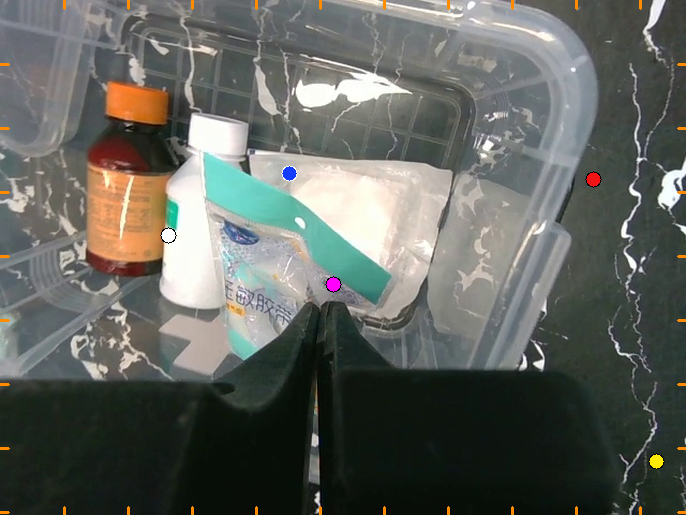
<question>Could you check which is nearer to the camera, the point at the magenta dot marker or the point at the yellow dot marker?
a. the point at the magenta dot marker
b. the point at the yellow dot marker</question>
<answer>a</answer>
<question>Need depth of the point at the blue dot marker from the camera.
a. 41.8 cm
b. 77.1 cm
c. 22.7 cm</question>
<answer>c</answer>
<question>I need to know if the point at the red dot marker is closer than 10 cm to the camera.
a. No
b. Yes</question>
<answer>a</answer>
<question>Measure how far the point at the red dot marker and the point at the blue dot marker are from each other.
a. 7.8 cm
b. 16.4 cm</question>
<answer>b</answer>
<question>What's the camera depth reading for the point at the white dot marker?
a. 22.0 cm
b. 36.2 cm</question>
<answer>a</answer>
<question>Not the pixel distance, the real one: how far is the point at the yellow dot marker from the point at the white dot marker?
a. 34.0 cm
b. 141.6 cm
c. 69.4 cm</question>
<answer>a</answer>
